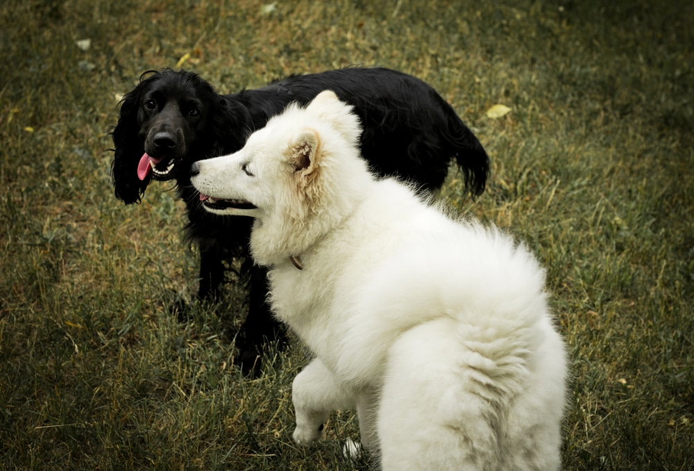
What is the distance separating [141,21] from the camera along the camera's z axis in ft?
22.9

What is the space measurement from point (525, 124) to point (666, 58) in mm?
2979

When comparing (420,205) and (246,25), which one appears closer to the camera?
(420,205)

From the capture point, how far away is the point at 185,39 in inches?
264

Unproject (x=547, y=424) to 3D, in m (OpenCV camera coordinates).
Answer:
(0.70, 0.66, 2.04)

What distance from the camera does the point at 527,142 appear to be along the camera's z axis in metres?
5.55

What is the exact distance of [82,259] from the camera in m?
4.10

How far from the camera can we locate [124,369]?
10.8ft

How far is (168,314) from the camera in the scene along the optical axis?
3.69m

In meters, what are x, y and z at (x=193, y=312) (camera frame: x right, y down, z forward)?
(-0.96, 0.49, 3.68)

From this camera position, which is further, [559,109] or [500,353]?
[559,109]

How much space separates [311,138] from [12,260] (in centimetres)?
278

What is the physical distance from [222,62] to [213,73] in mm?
336

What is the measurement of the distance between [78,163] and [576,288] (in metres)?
4.16

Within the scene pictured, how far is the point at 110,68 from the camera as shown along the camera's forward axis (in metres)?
6.20

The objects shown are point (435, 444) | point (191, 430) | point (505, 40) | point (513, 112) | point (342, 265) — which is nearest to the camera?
point (435, 444)

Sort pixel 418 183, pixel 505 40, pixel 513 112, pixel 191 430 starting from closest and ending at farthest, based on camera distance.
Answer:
pixel 191 430 → pixel 418 183 → pixel 513 112 → pixel 505 40

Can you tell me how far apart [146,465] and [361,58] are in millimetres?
5043

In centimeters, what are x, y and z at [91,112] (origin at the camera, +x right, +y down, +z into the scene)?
(-246, -119, 562)

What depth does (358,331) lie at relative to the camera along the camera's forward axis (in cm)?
216

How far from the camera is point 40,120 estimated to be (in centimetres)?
547

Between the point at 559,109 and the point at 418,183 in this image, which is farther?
the point at 559,109

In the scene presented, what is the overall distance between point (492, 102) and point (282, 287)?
4.22 meters
